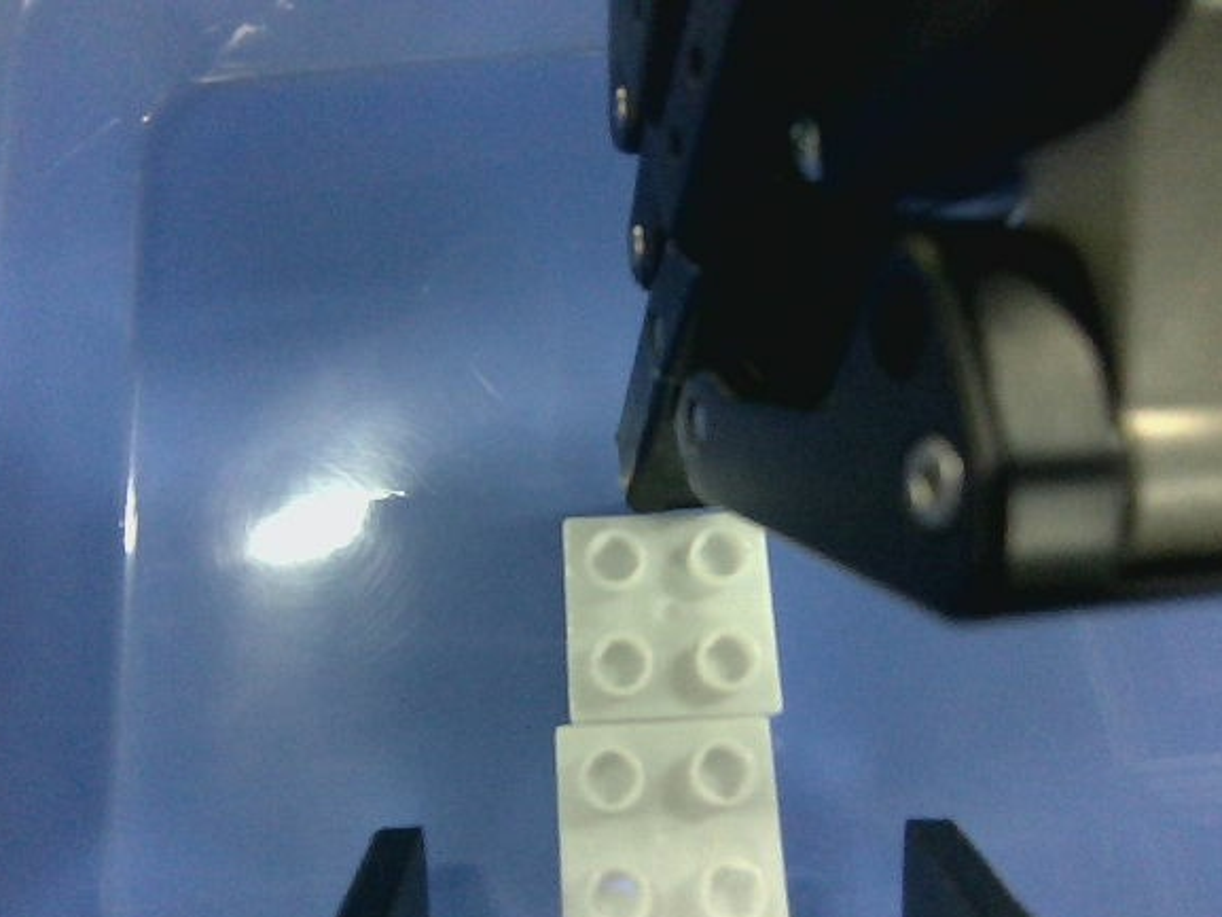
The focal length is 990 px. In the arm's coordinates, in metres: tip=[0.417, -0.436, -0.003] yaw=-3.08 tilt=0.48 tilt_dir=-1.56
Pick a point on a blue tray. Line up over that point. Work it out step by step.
Blue tray: at (276, 308)
Where the gripper would land: (661, 862)
Error right in the image ~ -0.071 m
Error up in the image ~ 0.104 m
Image right, in the arm's axes = (cos(yaw), sin(yaw)) = (cos(-3.08), sin(-3.08)) = (-0.998, -0.062)
Image up, in the arm's axes = (-sin(yaw), cos(yaw)) = (0.062, -0.998)
Move = error right * image right + error up * image up = -0.071 * (-0.998, -0.062) + 0.104 * (0.062, -0.998) = (0.077, -0.099) m
New position = tip + move = (0.417, -0.436) + (0.077, -0.099) = (0.494, -0.535) m
Length of the move = sqrt(0.077**2 + (-0.099)**2) = 0.125 m
Lined up to begin with (within 0.02 m)? 0.125 >= 0.02, so no
